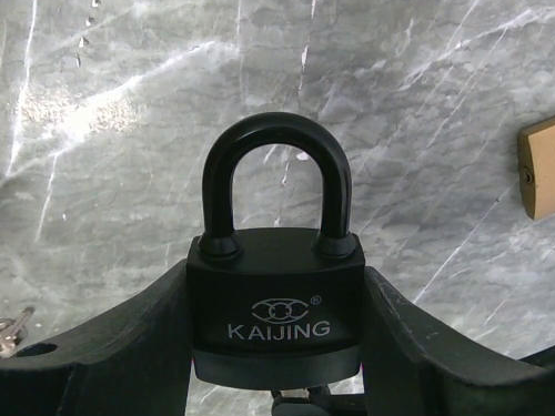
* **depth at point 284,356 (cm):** 13.0
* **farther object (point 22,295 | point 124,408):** point 22,295
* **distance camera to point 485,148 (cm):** 26.9
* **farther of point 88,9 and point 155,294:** point 88,9
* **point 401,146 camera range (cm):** 26.2
